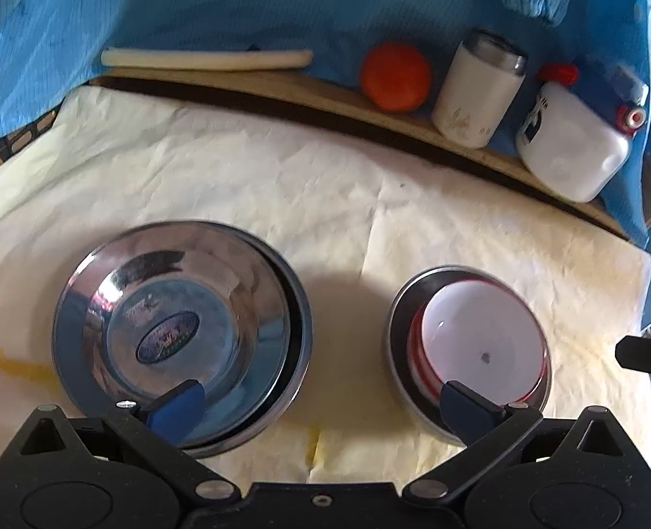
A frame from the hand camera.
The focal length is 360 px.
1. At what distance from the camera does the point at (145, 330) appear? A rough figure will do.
22 cm
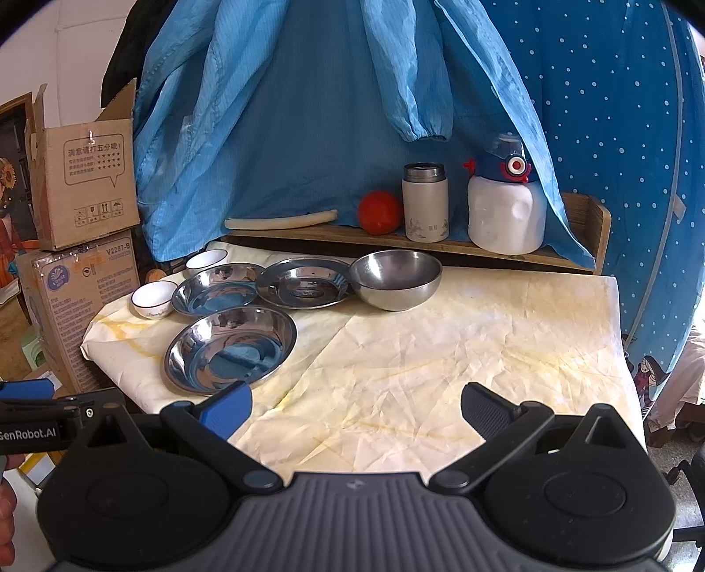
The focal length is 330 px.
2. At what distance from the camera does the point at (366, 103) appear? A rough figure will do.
41 cm
